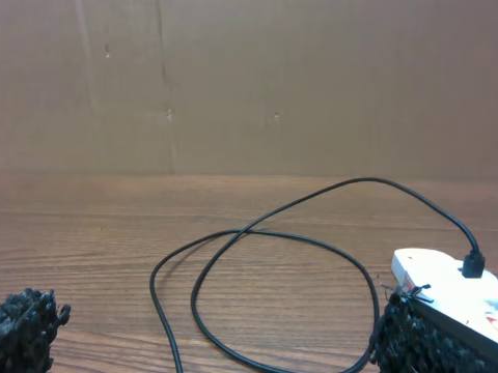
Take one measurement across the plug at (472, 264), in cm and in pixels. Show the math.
Actual size: about 2.4 cm
Opposite edges: (471, 278), (475, 251)
Apparent size = sqrt((475 - 471)^2 + (278 - 251)^2) = 27 px
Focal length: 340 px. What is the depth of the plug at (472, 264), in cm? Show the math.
Depth = focal length * actual size / apparent size = 340 * 2.4 / 27 = 30.2 cm
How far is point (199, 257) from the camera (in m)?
0.416
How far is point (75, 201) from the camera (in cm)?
56.7
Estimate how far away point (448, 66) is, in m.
0.523
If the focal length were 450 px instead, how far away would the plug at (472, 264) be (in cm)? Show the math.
Depth = focal length * actual size / apparent size = 450 * 2.4 / 27 = 40.0 cm
